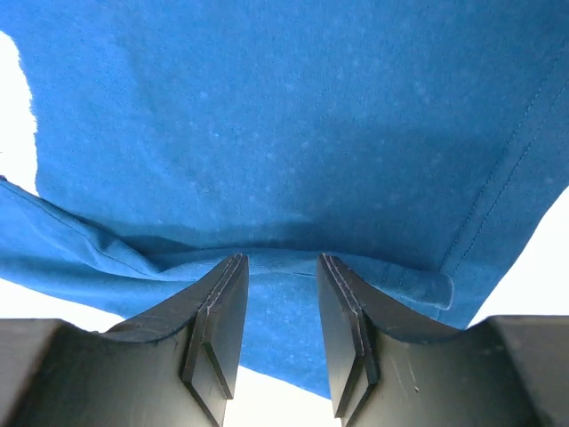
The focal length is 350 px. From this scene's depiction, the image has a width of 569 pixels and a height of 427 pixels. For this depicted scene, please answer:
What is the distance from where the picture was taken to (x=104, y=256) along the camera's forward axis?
0.701 feet

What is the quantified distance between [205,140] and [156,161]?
33 millimetres

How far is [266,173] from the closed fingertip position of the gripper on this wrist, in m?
0.04

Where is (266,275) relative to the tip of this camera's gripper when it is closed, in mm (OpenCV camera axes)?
(-6, 16, 43)

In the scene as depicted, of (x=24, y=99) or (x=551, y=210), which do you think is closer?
(x=551, y=210)

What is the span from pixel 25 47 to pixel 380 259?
0.694ft

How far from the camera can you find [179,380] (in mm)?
59

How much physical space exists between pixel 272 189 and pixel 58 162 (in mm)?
139

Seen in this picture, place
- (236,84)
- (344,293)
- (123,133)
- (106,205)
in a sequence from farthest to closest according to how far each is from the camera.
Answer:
(106,205) → (123,133) → (236,84) → (344,293)

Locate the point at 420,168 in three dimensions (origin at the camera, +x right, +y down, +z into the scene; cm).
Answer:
(5.7, -1.8, 14.4)

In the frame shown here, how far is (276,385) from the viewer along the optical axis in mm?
241

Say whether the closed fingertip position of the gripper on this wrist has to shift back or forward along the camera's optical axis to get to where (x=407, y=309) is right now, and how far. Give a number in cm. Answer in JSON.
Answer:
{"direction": "back", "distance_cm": 6.5}

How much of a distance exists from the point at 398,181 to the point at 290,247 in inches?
2.54

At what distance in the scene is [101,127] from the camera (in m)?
0.19

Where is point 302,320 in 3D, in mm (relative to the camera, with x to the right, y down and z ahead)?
(12, 62, 201)

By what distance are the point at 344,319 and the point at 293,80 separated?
0.10m

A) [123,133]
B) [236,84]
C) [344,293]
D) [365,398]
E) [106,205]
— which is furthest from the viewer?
[106,205]

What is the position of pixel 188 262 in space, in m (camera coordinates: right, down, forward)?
(-0.055, 0.029, 0.202)

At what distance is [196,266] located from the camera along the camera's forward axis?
0.20m

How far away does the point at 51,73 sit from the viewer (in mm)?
184

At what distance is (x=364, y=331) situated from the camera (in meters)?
0.07

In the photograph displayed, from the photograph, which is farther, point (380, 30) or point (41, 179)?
point (41, 179)

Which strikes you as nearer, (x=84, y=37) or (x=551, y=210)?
(x=551, y=210)

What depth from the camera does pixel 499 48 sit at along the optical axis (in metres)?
0.12

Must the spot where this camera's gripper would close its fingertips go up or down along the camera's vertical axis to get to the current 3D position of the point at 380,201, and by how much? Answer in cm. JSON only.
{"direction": "up", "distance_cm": 2.4}

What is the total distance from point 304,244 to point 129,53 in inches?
4.87

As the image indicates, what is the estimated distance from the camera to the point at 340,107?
0.14 m
